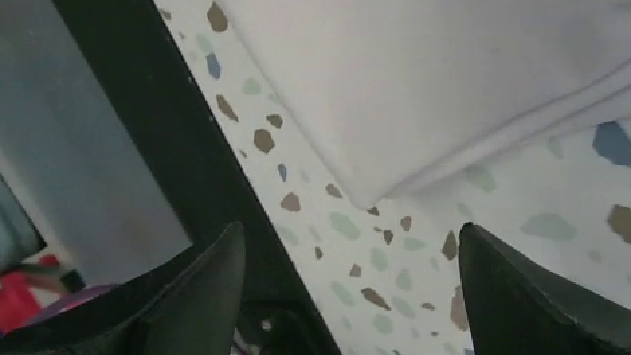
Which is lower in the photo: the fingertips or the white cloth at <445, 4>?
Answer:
the fingertips
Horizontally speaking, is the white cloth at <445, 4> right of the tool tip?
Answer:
yes
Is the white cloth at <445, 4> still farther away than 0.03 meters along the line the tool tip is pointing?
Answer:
yes
